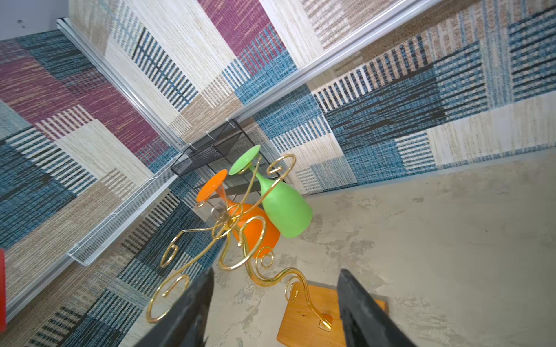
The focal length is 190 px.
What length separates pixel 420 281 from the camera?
0.365 metres

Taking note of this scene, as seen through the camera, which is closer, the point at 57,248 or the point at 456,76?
the point at 456,76

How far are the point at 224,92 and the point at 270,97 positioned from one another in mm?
194

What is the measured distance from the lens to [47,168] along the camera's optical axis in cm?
58.7

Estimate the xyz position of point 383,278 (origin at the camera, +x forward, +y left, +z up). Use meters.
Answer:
(0.405, -0.225, -0.209)

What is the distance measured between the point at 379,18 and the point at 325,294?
1.672ft

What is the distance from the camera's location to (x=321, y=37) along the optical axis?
1.451ft

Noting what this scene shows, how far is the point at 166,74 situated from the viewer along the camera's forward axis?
662mm

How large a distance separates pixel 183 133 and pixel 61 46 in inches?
17.90

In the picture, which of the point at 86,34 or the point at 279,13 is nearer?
the point at 279,13

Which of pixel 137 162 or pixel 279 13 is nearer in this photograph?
pixel 279 13

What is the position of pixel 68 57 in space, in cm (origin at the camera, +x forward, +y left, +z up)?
(67.8, 71.7, 37.1)

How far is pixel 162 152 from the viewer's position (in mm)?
849

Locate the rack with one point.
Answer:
[241, 240]

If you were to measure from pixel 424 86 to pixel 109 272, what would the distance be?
102.4 cm

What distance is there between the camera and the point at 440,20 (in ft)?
1.185

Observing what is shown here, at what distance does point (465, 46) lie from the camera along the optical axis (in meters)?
0.370

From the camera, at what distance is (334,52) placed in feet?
1.262
